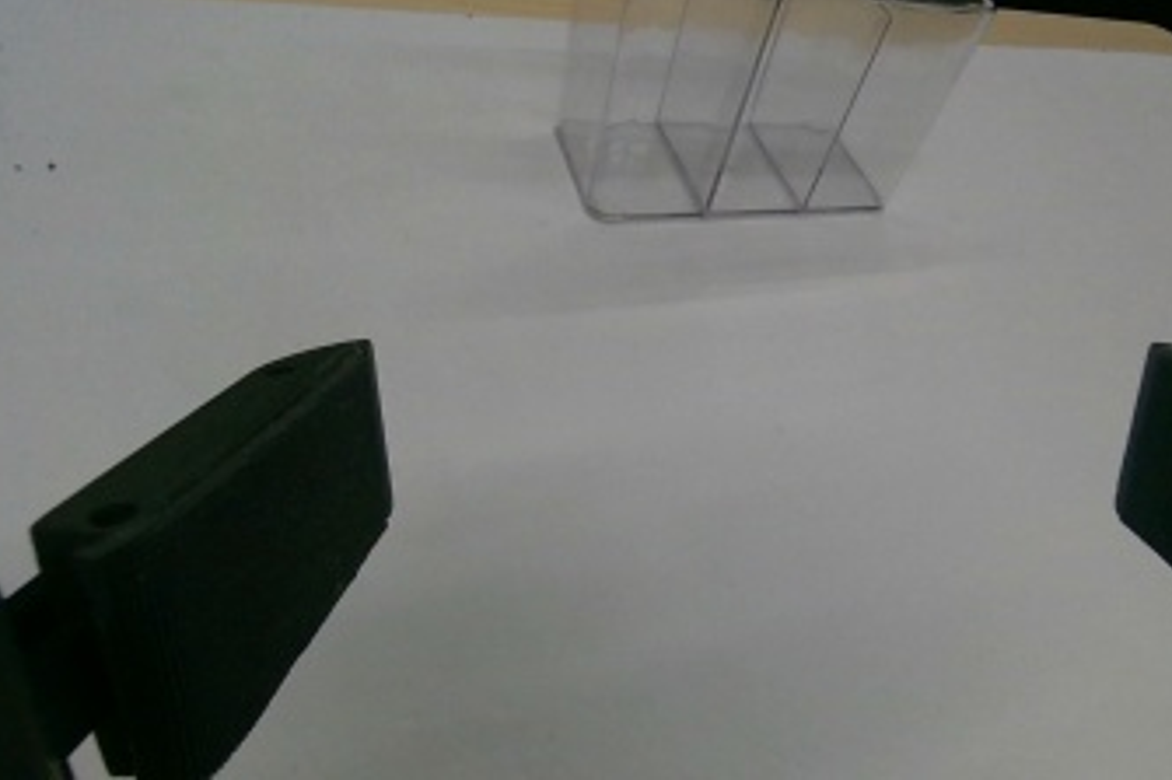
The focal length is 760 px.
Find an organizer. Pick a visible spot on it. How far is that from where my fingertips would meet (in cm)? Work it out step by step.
Where the fingertips would meet: pixel (768, 411), depth ≈ 11.4 cm
Organizer: pixel (771, 54), depth ≈ 23.8 cm
Forward = object depth - fingertip depth = 23.8 - 11.4 = 12.4 cm
Right of the fingertips ≈ 1.2 cm
Down from the fingertips ≈ -10.4 cm
Distance = √(forward² + right² + down²) = √(12.4² + 1.2² + (-10.4)²) = 16.2 cm
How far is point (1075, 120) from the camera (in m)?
0.41
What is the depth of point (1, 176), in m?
0.20
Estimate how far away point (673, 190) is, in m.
0.27
